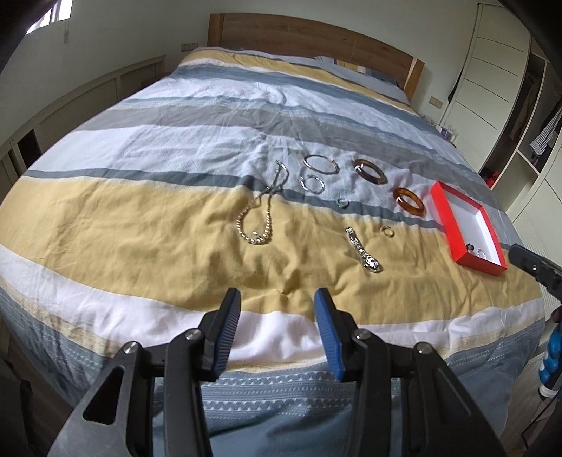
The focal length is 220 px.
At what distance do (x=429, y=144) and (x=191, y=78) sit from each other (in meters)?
1.109

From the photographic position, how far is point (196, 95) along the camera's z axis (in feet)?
1.878

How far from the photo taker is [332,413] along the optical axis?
0.132 meters

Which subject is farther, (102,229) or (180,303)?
(102,229)

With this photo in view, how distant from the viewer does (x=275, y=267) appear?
233 mm

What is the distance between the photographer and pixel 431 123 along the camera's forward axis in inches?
62.59

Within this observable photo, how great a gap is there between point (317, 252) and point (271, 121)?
0.387 m

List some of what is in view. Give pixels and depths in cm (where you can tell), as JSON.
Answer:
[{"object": "striped bed", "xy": [141, 211], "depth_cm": 24.7}, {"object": "red box", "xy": [492, 262]}, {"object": "pearl necklace", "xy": [254, 221]}]

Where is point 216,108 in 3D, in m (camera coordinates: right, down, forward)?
(-0.168, -0.349, 0.495)

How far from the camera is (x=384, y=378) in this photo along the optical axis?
0.050 m

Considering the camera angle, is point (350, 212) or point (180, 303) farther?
point (350, 212)

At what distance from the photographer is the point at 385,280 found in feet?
0.780

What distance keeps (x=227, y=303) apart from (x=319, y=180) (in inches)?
11.87

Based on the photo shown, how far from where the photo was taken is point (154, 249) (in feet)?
0.715

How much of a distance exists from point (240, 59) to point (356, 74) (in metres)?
0.849

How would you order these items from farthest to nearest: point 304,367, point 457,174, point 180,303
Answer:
point 457,174, point 180,303, point 304,367

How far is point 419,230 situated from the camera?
32.4cm

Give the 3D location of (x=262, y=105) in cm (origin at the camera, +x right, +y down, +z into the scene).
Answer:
(-4.7, -38.8, 55.3)
